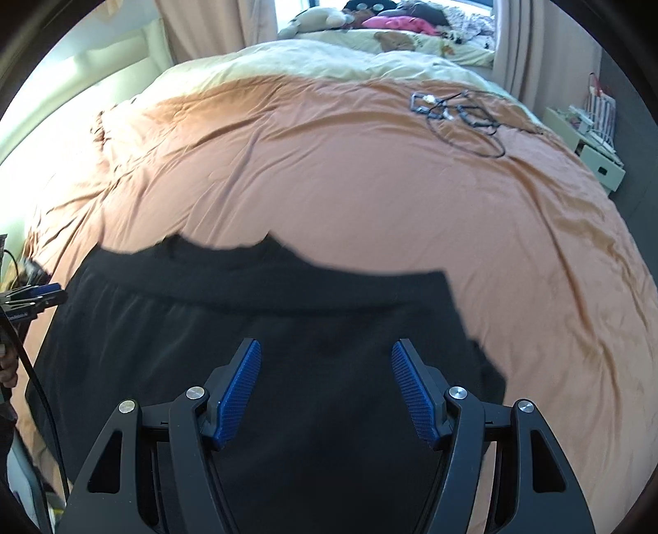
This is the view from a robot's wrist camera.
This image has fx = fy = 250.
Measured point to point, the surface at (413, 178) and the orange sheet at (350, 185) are 102 mm apart.
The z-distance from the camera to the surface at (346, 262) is 312 mm.
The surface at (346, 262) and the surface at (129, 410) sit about 276 mm from each other.
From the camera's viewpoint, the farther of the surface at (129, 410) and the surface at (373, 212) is the surface at (373, 212).
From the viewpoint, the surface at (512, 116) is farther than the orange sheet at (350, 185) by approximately 112 mm.
